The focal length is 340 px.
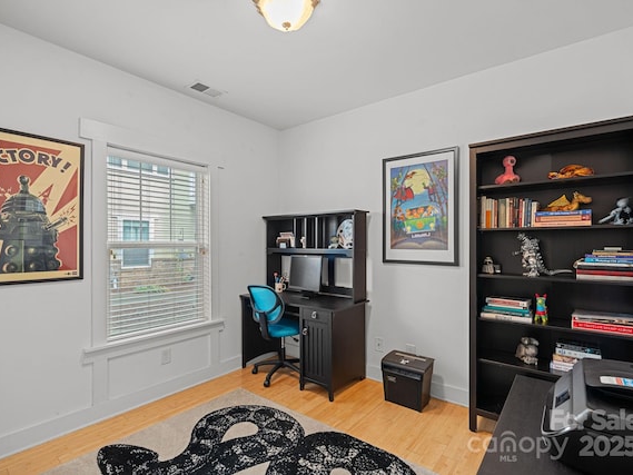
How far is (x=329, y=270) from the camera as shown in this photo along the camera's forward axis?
3.56 meters

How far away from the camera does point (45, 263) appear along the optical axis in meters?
2.25

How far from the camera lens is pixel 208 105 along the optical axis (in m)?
3.30

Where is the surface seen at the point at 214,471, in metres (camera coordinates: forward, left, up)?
(1.96, 0.60, -1.36)

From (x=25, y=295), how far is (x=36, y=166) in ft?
2.81

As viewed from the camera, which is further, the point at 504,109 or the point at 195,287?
the point at 195,287

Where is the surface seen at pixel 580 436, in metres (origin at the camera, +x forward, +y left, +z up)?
(0.88, -0.67, -0.51)

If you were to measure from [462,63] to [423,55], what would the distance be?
36cm

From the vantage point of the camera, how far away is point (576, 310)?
2.22m

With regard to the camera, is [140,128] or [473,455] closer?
[473,455]

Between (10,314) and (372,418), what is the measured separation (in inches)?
101

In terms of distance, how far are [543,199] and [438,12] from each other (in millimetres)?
1436

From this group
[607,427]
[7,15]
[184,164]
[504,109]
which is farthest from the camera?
[184,164]

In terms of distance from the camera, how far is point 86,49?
7.73 ft

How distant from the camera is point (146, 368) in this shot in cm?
280

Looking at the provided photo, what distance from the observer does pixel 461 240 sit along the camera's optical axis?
9.26 feet

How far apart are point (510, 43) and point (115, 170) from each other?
120 inches

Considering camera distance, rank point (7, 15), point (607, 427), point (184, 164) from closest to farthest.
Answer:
point (607, 427) → point (7, 15) → point (184, 164)

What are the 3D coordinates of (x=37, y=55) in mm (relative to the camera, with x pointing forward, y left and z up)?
(2224, 1876, 1224)

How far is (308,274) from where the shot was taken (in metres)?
3.50

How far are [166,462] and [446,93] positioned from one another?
11.1ft

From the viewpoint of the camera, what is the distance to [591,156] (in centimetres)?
227
